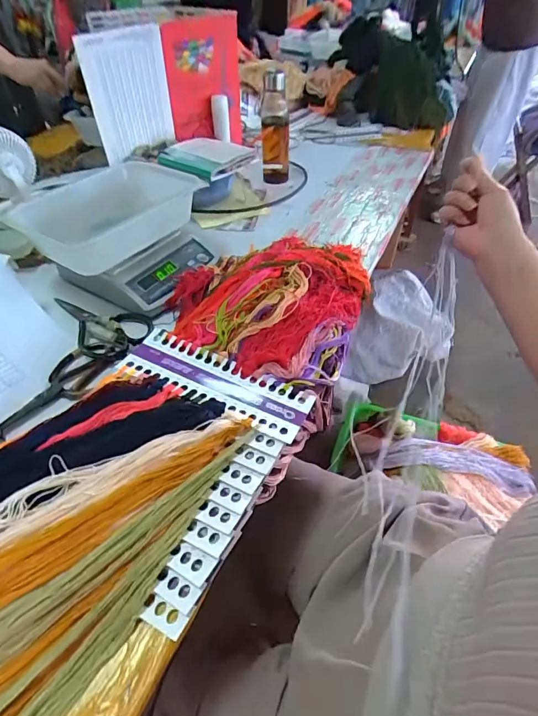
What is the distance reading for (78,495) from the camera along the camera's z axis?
1.306ft

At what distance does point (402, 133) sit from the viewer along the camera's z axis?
1.297 m

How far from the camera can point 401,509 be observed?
501 millimetres

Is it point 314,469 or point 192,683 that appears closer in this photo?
point 192,683

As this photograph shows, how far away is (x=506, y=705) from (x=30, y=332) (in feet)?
2.096

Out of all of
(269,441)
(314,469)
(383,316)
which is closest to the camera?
(269,441)

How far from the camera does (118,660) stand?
34.9cm

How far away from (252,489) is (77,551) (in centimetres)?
16.9

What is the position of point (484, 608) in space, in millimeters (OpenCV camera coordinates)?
(143, 166, 273)

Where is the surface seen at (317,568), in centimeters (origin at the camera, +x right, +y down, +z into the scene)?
(6.5, 28.1, 55.2)

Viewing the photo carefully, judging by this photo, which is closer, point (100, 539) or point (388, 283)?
point (100, 539)

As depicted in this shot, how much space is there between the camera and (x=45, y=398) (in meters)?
0.544

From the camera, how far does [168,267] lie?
0.699m

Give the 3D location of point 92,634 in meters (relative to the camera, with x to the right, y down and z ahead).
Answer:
(-0.151, 0.236, 0.353)

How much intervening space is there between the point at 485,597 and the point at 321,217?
29.90 inches

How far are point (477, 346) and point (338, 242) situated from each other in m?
0.934

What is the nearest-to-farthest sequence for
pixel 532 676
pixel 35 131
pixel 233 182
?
pixel 532 676 < pixel 233 182 < pixel 35 131

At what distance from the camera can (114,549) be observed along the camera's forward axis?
1.234 ft

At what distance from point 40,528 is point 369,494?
383 millimetres

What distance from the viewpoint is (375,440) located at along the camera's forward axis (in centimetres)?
102.6

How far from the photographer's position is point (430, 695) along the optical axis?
29.1 cm

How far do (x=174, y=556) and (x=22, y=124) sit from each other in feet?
4.849

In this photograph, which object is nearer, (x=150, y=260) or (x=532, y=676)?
(x=532, y=676)
